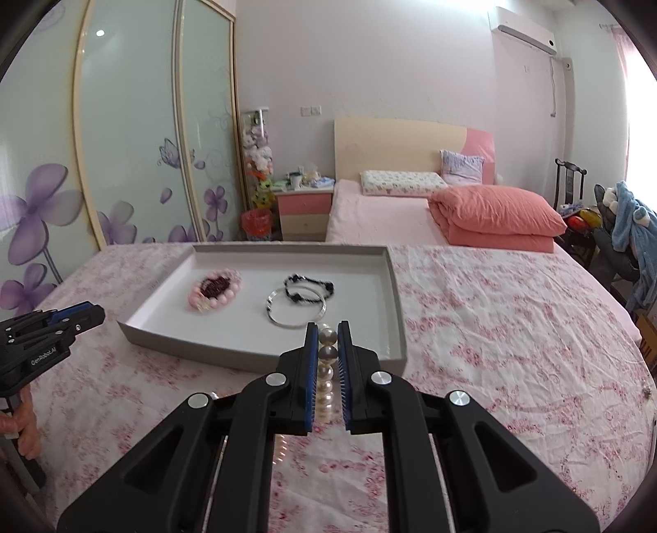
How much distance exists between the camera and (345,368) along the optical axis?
0.084m

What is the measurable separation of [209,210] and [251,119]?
873 millimetres

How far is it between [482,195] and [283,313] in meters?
1.166

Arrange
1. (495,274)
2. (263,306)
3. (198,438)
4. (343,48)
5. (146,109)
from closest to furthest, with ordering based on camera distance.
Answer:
(198,438) < (263,306) < (495,274) < (146,109) < (343,48)

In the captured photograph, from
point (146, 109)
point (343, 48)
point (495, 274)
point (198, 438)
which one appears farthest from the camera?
point (343, 48)

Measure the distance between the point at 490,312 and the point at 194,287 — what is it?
0.404 metres

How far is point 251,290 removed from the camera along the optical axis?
334mm

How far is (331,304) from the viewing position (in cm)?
30.5

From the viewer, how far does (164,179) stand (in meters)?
1.196

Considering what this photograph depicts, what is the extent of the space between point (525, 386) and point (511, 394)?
0.87 inches

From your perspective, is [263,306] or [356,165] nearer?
[263,306]

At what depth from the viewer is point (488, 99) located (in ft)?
5.296

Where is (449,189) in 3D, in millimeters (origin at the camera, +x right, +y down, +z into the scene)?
(654, -412, 1205)

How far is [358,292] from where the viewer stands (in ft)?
1.058

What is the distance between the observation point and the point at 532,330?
232 millimetres

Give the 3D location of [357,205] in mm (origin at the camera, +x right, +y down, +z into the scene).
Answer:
(190, -385, 1569)

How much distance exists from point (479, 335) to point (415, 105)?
7.260 feet

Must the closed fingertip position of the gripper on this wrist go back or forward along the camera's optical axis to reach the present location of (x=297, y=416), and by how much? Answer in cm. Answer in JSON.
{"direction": "back", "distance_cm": 6.7}

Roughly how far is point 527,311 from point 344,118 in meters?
2.085

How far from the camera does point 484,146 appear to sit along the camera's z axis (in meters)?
1.794

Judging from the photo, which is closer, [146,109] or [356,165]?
[146,109]

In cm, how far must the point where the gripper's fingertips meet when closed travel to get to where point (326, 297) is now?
18.3

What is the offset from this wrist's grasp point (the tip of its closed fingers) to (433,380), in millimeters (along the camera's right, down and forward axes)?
(96, 69, 74)

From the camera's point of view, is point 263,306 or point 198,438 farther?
point 263,306

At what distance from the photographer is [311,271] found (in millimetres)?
369

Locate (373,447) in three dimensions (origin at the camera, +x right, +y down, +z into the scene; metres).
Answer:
(0.035, 0.137, 0.153)

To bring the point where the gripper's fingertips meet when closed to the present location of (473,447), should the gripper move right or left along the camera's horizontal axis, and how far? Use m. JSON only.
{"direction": "right", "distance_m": 0.034}
